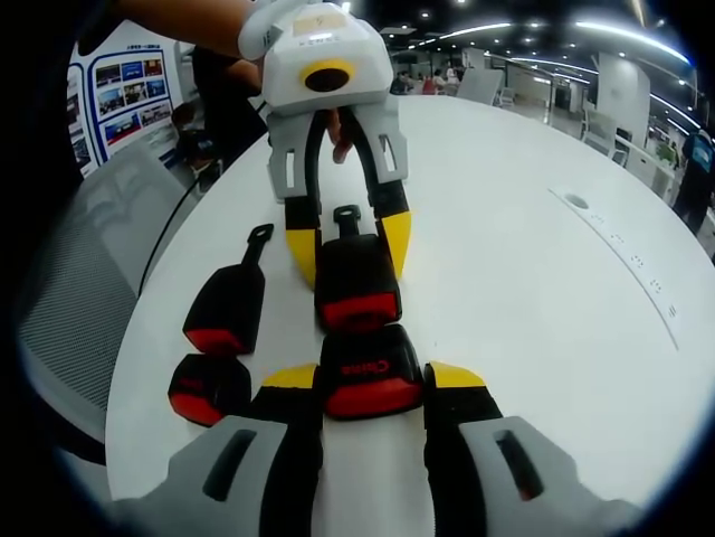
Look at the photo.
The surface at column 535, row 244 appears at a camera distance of 18 centimetres.
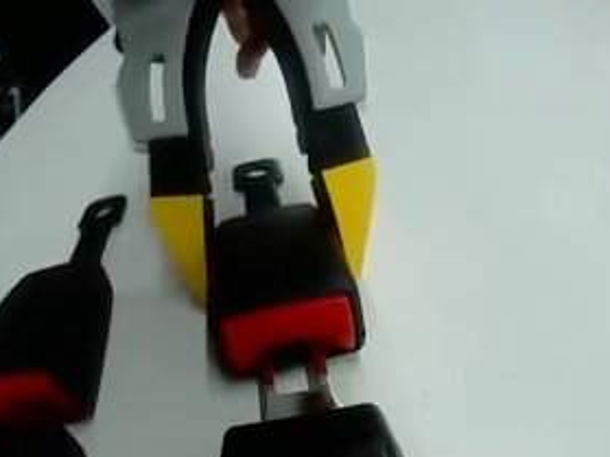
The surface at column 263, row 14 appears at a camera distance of 17 centimetres.
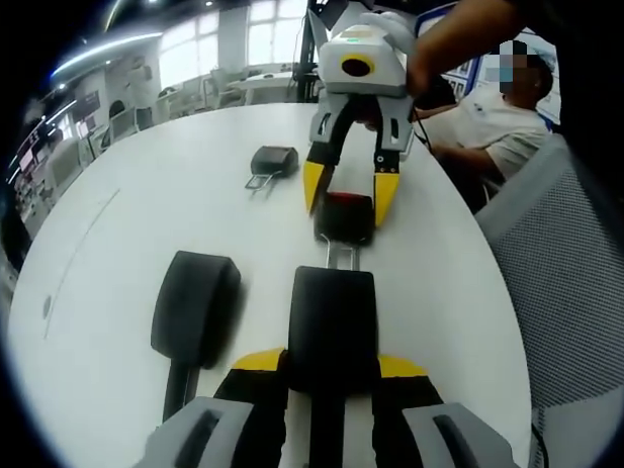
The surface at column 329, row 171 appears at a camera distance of 20 centimetres.
